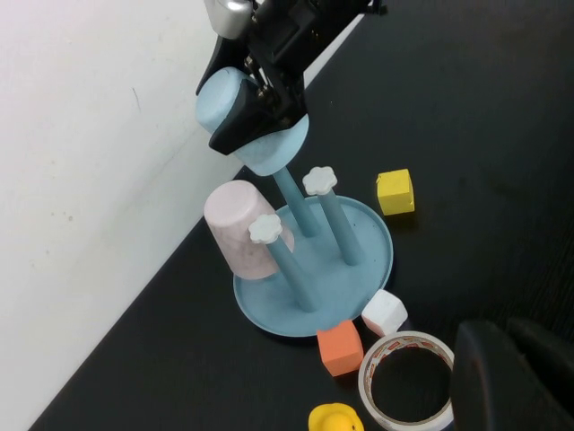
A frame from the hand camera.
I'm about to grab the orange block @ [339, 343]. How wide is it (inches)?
It's about 1.6 in across.
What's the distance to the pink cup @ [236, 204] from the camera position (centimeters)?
I'd say 53.7 cm.
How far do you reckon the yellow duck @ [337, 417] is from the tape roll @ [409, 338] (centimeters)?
That's roughly 10.0 cm.
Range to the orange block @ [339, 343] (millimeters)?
Approximately 523 mm.
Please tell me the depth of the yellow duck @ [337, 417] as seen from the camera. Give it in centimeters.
The yellow duck @ [337, 417] sits about 48.3 cm away.
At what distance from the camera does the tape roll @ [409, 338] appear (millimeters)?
About 518 mm.
